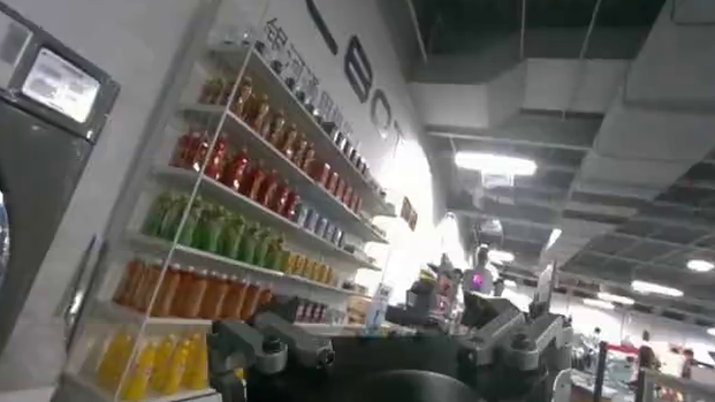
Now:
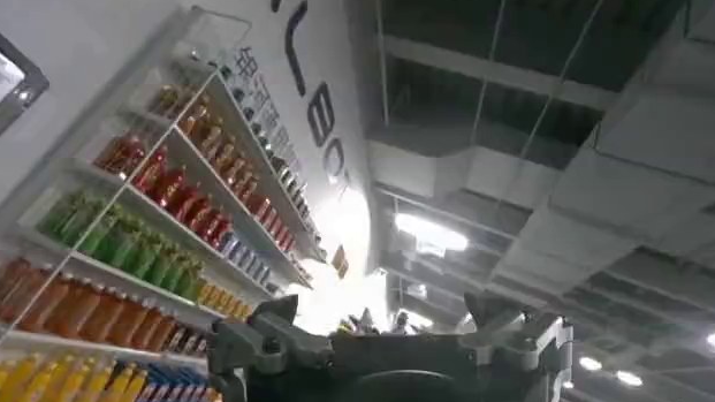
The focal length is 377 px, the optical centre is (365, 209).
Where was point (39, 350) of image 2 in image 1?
[173, 331]
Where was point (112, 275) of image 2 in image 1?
[211, 260]
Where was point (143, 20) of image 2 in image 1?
[173, 18]
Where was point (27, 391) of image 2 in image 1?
[174, 364]
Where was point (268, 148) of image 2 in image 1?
[316, 113]
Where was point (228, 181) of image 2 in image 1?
[287, 154]
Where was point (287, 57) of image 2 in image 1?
[311, 16]
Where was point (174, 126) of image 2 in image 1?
[227, 112]
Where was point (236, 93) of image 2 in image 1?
[274, 66]
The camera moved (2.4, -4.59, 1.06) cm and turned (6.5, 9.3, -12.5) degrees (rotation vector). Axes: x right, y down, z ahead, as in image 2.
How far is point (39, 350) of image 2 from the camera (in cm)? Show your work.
In image 1: (173, 331)
Lens distortion: small
Without the rotation = (173, 331) rotated by (-6.5, -9.3, 12.5) degrees = (46, 337)
Parallax in y = 337 - 350 = -13 px
Pixels from centre = 337 - 209 = 128 px
Depth = (focal length * move down - pixels from centre * move ahead) / parallax = (377 * (-4.59) - 128 * 1.06) / (-13) = (-1730.43 - 135.68) / (-13) = -1866.11 / (-13) = 143.5 cm
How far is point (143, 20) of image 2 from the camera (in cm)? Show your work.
In image 1: (173, 18)
Lens distortion: small
Without the rotation = (173, 18) rotated by (-6.5, -9.3, 12.5) degrees = (148, 10)
Parallax in y = 10 - 20 = -10 px
Pixels from centre = 10 - 209 = -199 px
Depth = (focal length * move down - pixels from centre * move ahead) / parallax = (377 * (-4.59) - (-199) * 1.06) / (-10) = (-1730.43 - (-210.94)) / (-10) = -1519.49 / (-10) = 151.9 cm
